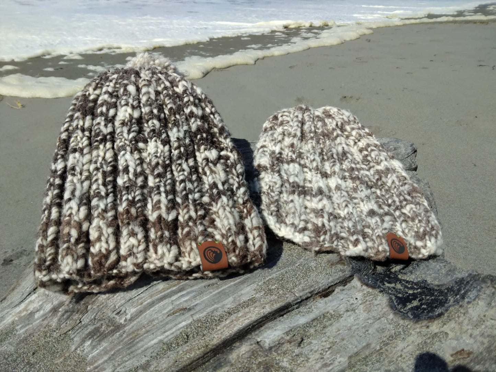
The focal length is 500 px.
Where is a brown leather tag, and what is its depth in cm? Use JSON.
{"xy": [212, 256], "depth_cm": 50.0}
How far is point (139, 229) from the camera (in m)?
0.494
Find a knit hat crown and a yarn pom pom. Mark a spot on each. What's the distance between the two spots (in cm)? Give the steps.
Knit hat crown: pixel (143, 184), depth ≈ 51.3 cm
Yarn pom pom: pixel (151, 62), depth ≈ 60.5 cm
Gap across the image ≈ 14.7 cm
Depth gap = 60.5 − 51.3 = 9.2 cm
Total distance = √(gap across the image² + depth gap²) = √(14.7² + 9.2²) = 17.3 cm
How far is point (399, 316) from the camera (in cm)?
48.1
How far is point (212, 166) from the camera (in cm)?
53.6
